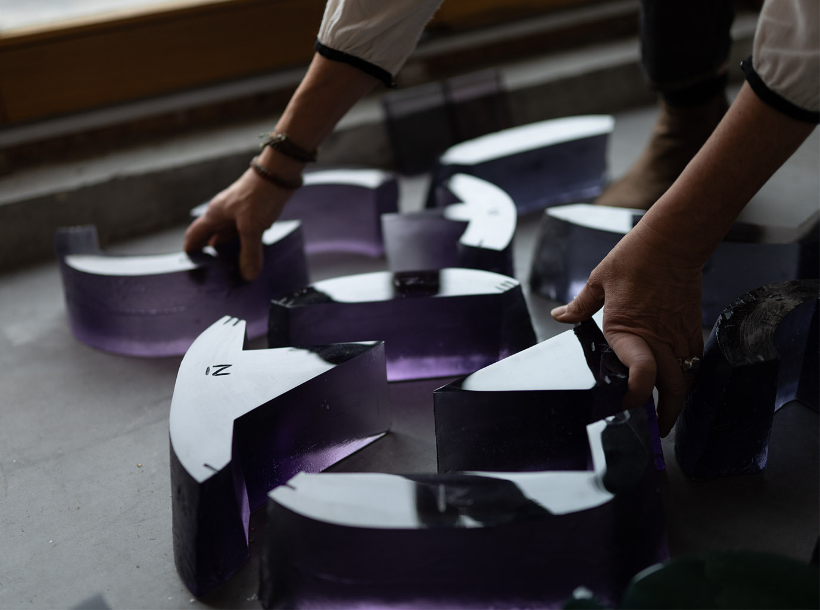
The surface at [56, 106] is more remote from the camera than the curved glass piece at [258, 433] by 0.7 meters.
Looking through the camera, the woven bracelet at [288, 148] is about 1.4 meters away.
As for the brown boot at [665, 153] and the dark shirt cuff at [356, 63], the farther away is the brown boot.
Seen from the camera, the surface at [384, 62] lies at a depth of 1.3 meters.
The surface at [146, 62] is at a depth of 1.9 meters.
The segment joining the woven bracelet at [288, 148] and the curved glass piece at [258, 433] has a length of 0.4 meters.
